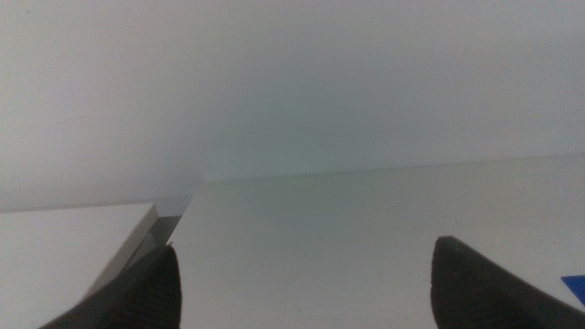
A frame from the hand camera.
The vector from the surface at (292, 251) to the surface at (385, 71) has a length of twenty-nine centimetres.
The vector from the surface at (135, 171) to the surface at (512, 138) has a length of fifty-nine centimetres.
Comparing the surface at (135, 171) with the surface at (405, 212), the object at greater depth is the surface at (135, 171).
The range offset of the surface at (385, 71) beyond the surface at (292, 251) is twelve centimetres.
Relative to the camera, the surface at (357, 141) sits at a depth of sixty-four centimetres.
The vector from the surface at (357, 141) to the surface at (195, 55) has a length of twenty-seven centimetres.
The surface at (512, 138) sits sixty-two centimetres from the camera.
Relative to the camera, the surface at (195, 55) sits at a depth of fifty-nine centimetres.
